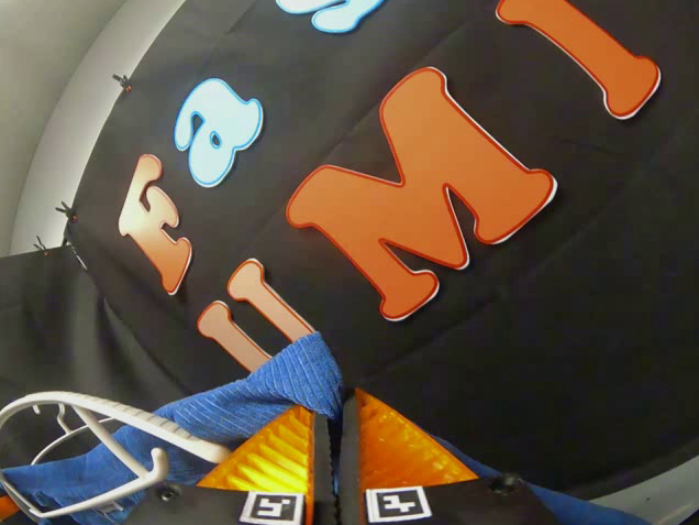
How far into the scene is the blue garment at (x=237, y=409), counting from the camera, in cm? 13.8 centimeters
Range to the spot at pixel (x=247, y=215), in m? 0.652 meters
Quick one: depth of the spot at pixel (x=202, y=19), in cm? 61.8 centimeters
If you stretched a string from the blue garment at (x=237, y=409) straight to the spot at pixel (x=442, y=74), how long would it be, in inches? 22.5 inches
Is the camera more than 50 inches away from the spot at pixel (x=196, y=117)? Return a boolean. false
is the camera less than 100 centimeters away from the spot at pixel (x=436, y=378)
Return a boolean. true
